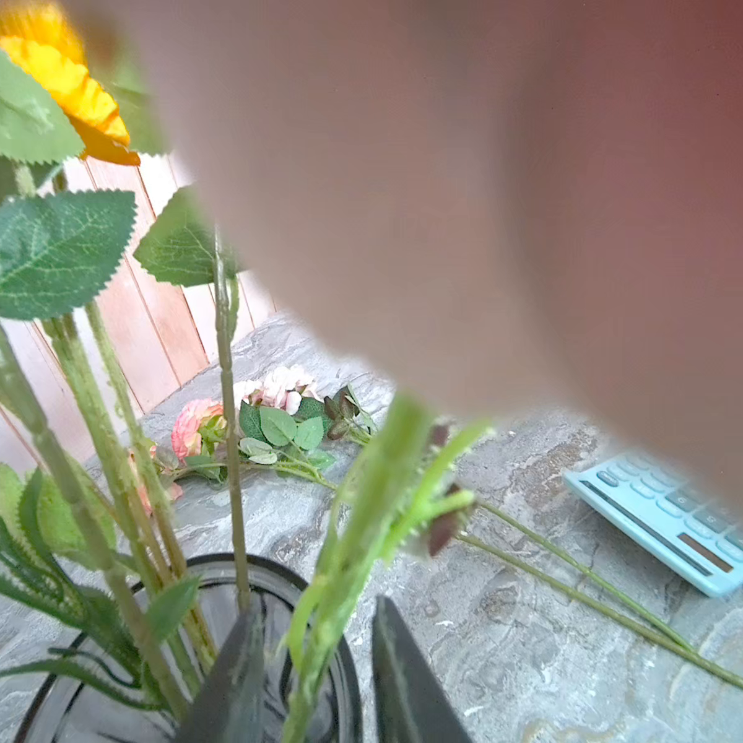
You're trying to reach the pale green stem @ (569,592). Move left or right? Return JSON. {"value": "right"}
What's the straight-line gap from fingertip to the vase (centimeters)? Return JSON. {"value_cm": 9.3}
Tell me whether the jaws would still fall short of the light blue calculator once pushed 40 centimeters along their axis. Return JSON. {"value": false}
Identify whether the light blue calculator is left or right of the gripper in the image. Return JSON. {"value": "right"}
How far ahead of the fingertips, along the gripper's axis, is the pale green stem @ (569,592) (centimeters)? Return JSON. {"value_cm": 15.5}
